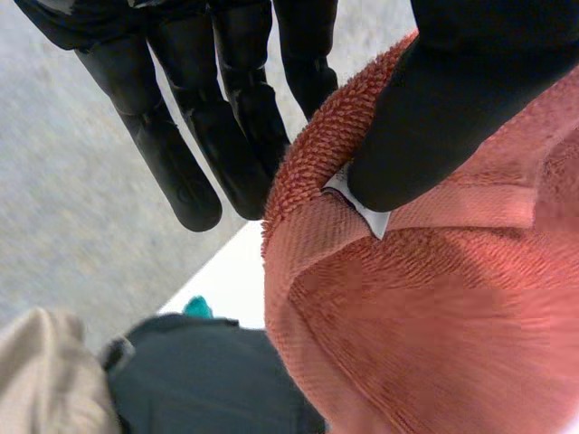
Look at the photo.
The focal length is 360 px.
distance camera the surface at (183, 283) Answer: The surface at (183, 283) sits about 26.6 inches away.
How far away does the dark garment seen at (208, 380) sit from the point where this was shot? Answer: That's 10.3 inches.
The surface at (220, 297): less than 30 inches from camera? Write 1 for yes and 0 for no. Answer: 1
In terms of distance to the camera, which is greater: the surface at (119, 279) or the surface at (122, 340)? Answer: The surface at (119, 279) is further away.
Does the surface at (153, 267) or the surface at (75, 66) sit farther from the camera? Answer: It would be the surface at (153, 267).
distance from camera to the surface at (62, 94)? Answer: Approximately 21.7 inches.
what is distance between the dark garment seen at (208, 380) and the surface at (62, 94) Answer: Approximately 20.5 inches.
